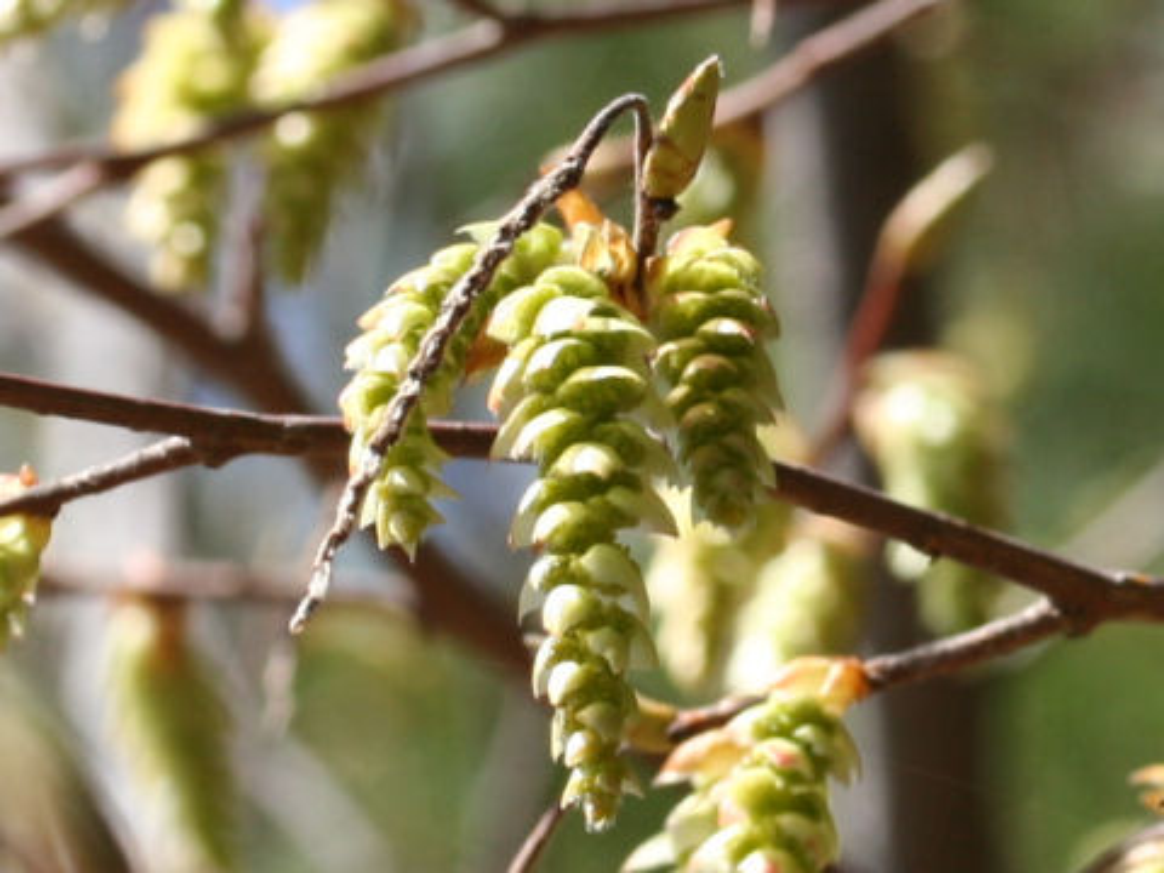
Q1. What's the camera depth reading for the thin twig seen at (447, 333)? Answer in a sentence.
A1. It's about 20.4 cm away.

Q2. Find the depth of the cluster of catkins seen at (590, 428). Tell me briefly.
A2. Depth: 20.5 cm.

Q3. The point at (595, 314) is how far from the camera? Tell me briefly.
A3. 21.2 cm, roughly.

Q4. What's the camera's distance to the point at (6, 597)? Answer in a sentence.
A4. It's roughly 22.4 cm from the lens.

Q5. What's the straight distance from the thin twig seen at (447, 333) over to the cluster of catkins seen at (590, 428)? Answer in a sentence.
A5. My estimate is 1.2 cm.

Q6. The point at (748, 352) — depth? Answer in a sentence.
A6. The point at (748, 352) sits about 21.4 cm away.

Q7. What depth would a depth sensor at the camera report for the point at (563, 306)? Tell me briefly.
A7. Roughly 21.1 cm from the viewpoint.

